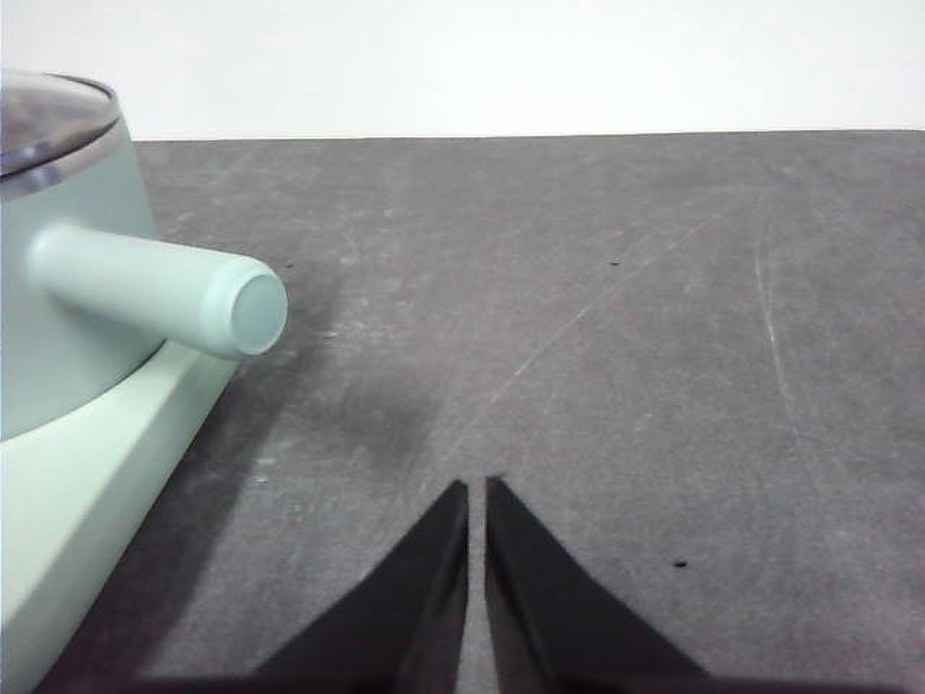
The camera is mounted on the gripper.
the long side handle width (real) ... 2.8 centimeters.
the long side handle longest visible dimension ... 8.7 centimeters.
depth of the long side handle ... 19.3 centimeters.
